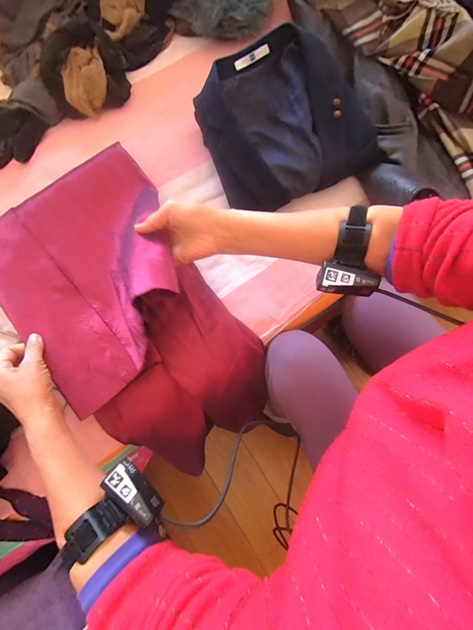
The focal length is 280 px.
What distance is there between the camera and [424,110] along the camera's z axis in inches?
21.28

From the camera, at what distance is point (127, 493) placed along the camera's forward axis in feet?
0.983

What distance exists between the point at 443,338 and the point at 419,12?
589 millimetres

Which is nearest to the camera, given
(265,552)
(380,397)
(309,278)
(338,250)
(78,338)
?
(380,397)

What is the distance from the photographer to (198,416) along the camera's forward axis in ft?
1.551

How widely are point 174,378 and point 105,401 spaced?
107mm

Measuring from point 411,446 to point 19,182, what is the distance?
713 millimetres

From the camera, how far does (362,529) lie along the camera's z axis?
19.5 centimetres

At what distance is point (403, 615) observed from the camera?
0.144 metres

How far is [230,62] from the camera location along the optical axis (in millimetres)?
472

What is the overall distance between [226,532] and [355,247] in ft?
2.972

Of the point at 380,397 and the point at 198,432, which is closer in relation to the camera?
the point at 380,397

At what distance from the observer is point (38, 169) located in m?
0.523

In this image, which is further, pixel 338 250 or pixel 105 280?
pixel 105 280

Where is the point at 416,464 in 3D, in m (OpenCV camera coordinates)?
(0.134, 0.111, 0.208)

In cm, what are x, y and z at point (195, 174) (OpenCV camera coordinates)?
(-7.8, -27.1, 53.9)

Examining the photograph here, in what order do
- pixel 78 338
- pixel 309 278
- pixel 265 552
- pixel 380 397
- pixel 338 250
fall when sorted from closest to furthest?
pixel 380 397
pixel 338 250
pixel 78 338
pixel 309 278
pixel 265 552

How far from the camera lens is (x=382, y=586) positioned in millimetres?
160

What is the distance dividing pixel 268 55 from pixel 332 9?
19.0 centimetres

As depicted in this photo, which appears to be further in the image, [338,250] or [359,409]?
[338,250]

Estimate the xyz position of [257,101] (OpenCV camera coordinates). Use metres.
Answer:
(0.037, -0.372, 0.488)

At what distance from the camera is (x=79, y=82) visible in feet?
1.636

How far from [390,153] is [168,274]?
468 millimetres
